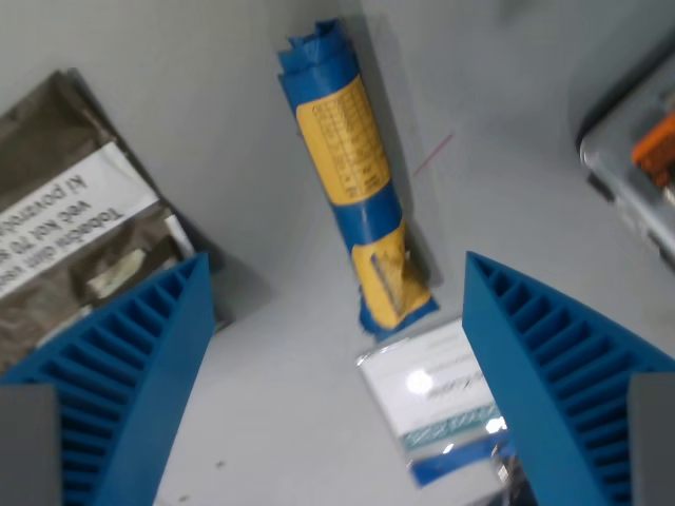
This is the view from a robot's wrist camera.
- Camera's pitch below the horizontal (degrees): 67°
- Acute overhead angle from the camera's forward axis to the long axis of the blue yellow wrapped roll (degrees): 20°
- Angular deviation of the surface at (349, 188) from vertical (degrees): 72°
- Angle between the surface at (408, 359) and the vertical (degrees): 88°
